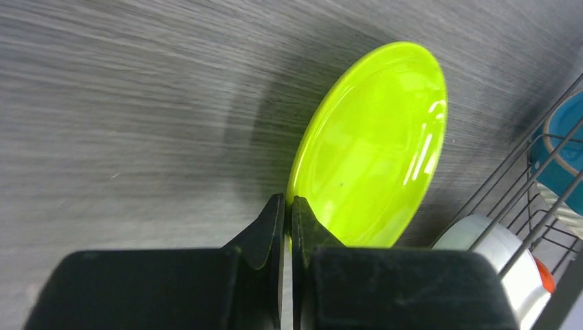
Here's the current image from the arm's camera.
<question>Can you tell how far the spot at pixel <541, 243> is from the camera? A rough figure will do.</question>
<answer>Approx. 0.47m.</answer>
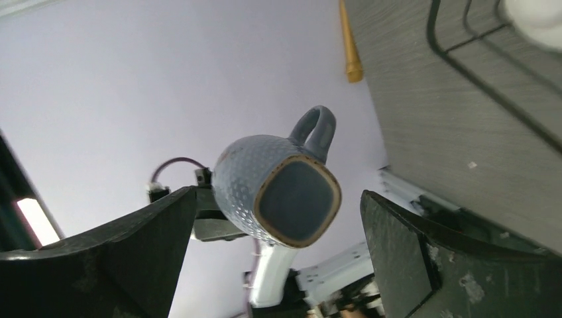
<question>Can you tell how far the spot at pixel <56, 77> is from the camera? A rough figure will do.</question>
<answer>Approx. 0.71m.</answer>
